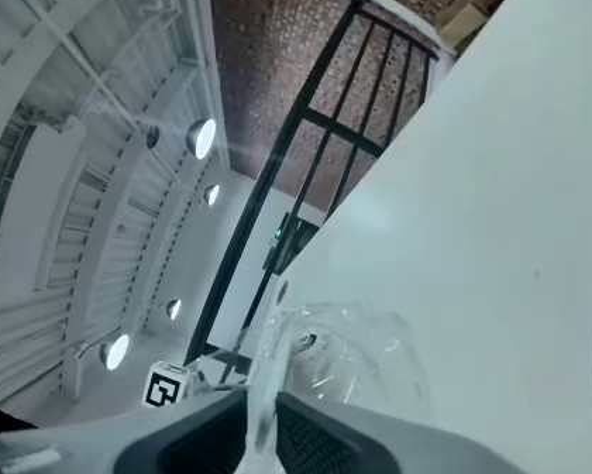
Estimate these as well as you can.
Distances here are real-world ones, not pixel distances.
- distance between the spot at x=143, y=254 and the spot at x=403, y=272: 476 cm
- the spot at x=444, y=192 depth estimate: 17 cm
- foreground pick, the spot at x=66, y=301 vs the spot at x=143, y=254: the spot at x=66, y=301
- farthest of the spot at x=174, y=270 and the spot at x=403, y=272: the spot at x=174, y=270
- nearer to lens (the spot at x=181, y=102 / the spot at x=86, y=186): the spot at x=86, y=186
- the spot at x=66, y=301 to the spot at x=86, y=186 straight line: 156 cm
